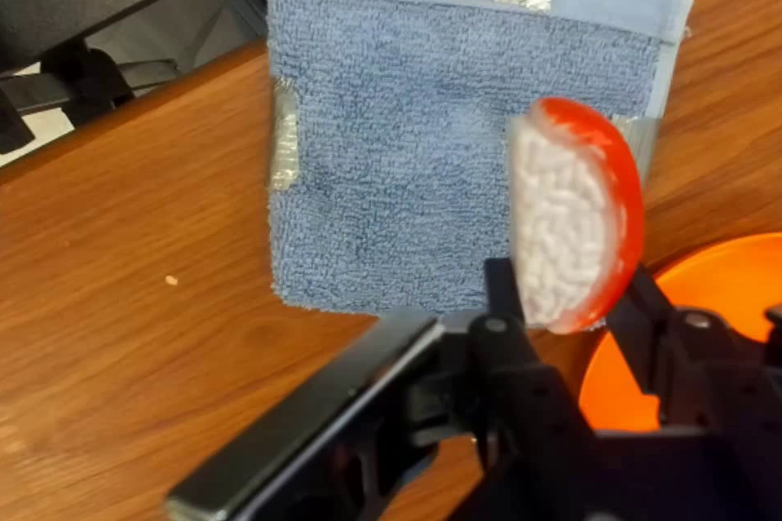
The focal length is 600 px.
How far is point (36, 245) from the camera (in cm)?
27.5
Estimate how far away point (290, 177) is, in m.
0.258
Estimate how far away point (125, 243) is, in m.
0.278
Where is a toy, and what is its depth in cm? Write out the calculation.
Position in the image: (563, 215)
Edge pixels: (573, 100), (579, 331)
Size in the image = sqrt((579 - 573)^2 + (331 - 100)^2) = 231 px
Real size: about 5.6 cm
Depth = focal length * real size / size in the image = 600 * 5.6 / 231 = 14.5 cm
